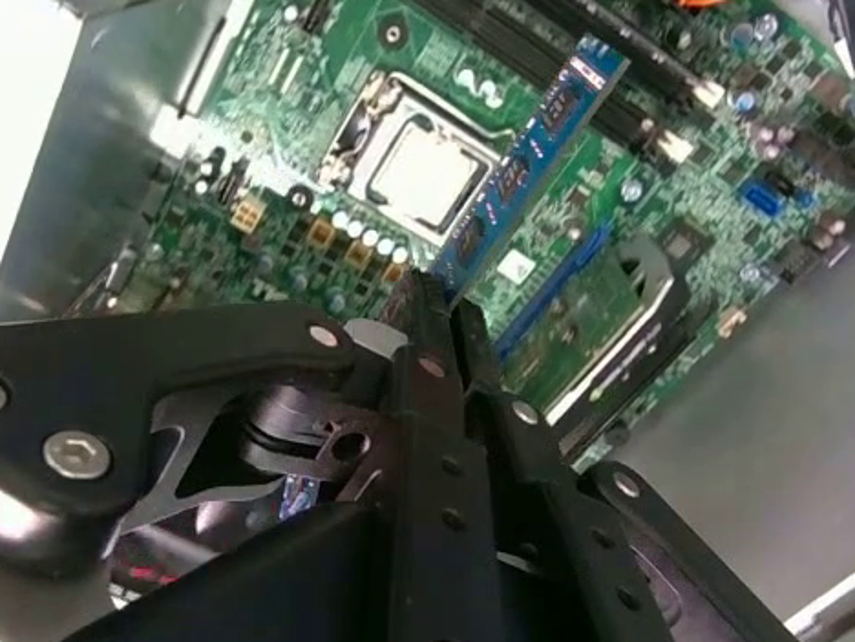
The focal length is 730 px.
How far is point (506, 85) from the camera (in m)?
0.277
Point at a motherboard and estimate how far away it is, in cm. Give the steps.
Position in the image: (377, 75)
Edge pixels: (200, 74), (806, 273)
Span in the image = sqrt((806 - 200)^2 + (273 - 74)^2) = 638 px
Actual span ≈ 26.0 cm
Distance = focal length * actual span / span in the image = 730 * 26.0 / 638 = 29.7 cm
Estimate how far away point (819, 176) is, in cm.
28.7
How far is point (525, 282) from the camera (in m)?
0.321
